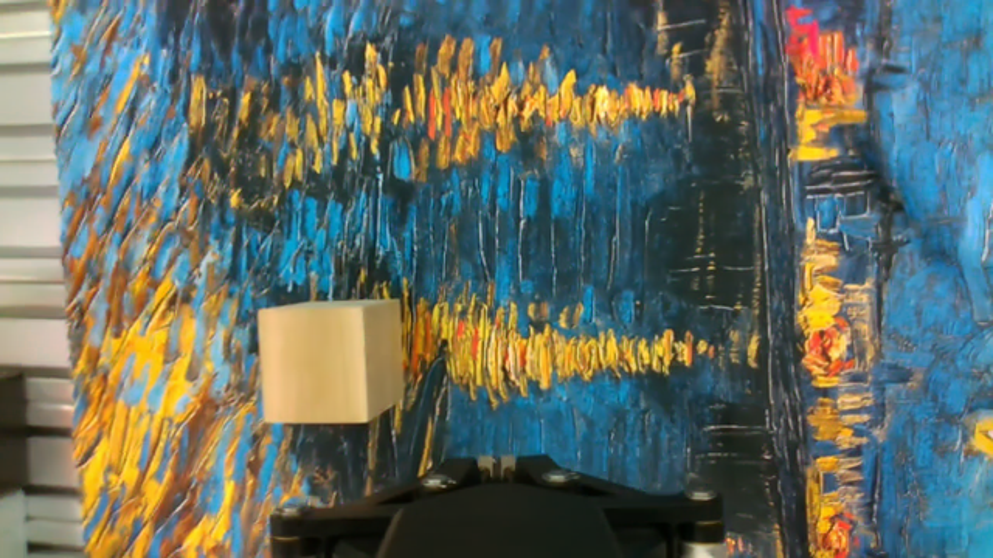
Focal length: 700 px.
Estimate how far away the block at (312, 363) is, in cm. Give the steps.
True size ≈ 7.9 cm
Opposite edges: (262, 366), (403, 359)
Size in the image = √((403 - 262)² + (366 - 359)²) = 141 px
Distance = focal length · true size / size in the image = 700 · 7.9 / 141 = 39.2 cm
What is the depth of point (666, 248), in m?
0.388
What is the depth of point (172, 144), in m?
0.445
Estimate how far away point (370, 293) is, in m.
0.424
